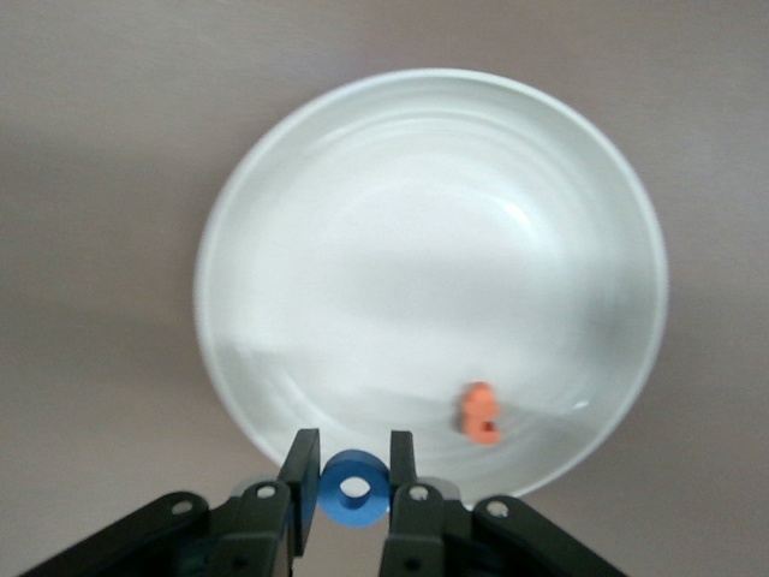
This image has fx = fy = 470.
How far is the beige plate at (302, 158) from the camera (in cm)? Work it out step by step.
Physical size ~ 19.6 cm
Edges: (204, 232), (664, 325)
Size in pixels = sqrt((664 - 204)**2 + (325 - 232)**2) = 469 px
Distance from the camera = focal length * physical size / size in pixels = 470 * 19.6 / 469 = 19.6 cm
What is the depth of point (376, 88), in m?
0.176
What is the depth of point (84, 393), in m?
0.237
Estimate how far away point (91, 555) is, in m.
0.094
